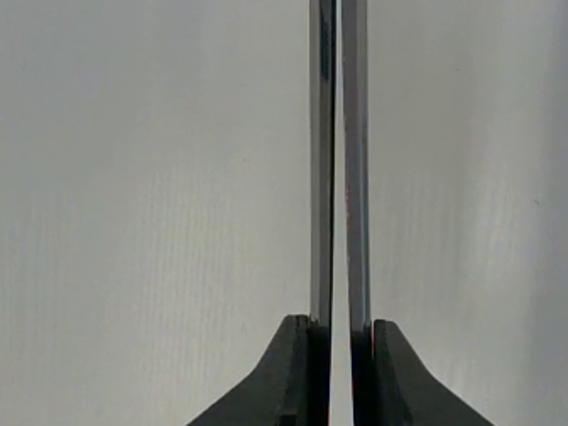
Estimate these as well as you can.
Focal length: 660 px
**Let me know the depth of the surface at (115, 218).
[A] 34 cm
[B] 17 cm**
[A]

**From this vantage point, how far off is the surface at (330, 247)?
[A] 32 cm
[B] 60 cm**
[A]

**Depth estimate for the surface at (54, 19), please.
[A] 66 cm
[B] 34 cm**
[B]

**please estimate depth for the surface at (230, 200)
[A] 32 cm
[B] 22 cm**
[A]

